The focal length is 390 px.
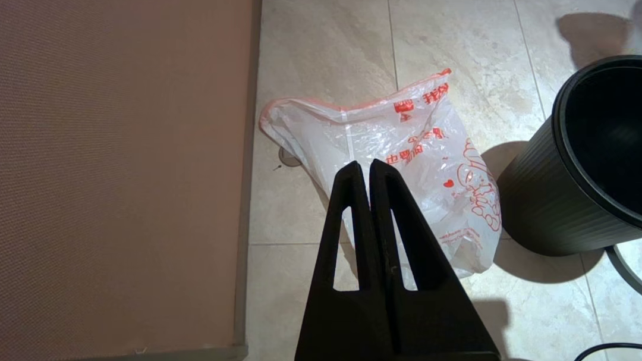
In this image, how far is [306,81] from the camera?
85.5 cm

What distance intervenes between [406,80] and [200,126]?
0.539 m

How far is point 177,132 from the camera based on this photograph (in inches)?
15.88

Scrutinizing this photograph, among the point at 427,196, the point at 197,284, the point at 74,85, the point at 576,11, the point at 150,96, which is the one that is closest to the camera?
the point at 74,85

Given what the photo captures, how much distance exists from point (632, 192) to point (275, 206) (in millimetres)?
606

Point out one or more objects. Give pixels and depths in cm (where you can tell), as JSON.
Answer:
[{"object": "new bag", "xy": [414, 162], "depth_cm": 67.3}, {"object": "black cable", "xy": [623, 345]}]

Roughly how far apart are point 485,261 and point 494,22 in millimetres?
680

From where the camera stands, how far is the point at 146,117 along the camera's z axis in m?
0.337

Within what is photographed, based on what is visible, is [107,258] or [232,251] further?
[232,251]

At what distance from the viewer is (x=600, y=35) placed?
935 mm

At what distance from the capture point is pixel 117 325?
28.5cm

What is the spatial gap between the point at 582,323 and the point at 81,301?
73.9 centimetres

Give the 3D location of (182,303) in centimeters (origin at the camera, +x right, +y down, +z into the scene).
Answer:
(-14.2, 12.5, 39.7)

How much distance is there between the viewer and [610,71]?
0.535m

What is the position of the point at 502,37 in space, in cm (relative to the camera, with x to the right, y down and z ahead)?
(43.4, -34.2, 92.3)

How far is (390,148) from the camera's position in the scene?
29.21 inches

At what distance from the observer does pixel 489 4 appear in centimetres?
97.2

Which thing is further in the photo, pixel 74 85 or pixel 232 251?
pixel 232 251
